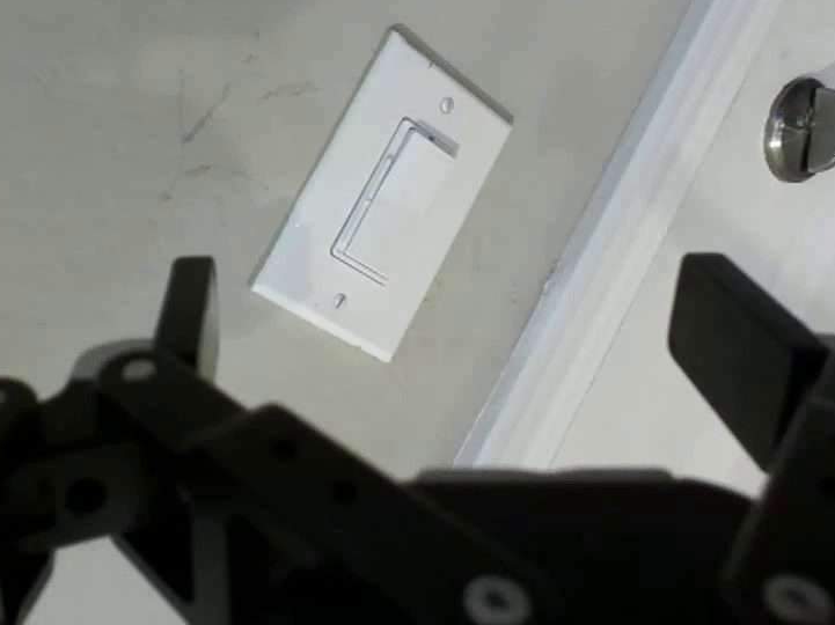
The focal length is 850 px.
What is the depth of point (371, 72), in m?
0.350
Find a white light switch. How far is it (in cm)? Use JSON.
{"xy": [398, 197], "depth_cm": 36.0}
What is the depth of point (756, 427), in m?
0.134
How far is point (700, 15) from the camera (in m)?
0.429
